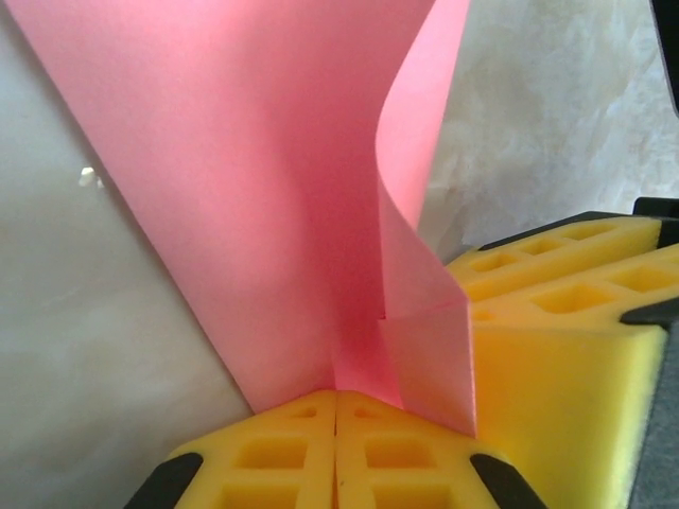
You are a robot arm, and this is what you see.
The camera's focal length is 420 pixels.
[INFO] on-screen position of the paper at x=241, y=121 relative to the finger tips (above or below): Above.
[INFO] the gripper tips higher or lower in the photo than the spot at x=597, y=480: Higher.
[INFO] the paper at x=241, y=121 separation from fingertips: 6.4 centimeters.
